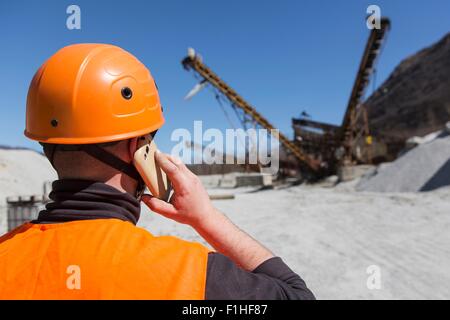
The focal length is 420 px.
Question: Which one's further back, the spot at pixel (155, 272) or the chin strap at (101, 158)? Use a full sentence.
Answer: Comparing the spot at pixel (155, 272) with the chin strap at (101, 158), the object at greater depth is the chin strap at (101, 158).

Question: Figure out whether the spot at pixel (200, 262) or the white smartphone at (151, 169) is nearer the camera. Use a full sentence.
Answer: The nearer to the camera, of the white smartphone at (151, 169) and the spot at pixel (200, 262), is the spot at pixel (200, 262).

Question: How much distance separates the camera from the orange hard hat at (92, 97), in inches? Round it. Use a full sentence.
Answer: The orange hard hat at (92, 97) lies at roughly 28 inches from the camera.

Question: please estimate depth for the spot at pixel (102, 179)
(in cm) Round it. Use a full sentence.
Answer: The estimated depth of the spot at pixel (102, 179) from the camera is 70 centimeters.

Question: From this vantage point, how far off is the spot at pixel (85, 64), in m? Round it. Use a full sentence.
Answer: The spot at pixel (85, 64) sits 0.72 meters from the camera.

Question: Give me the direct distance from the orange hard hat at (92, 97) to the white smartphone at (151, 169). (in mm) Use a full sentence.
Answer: Going straight from the orange hard hat at (92, 97) to the white smartphone at (151, 169) covers 159 millimeters.

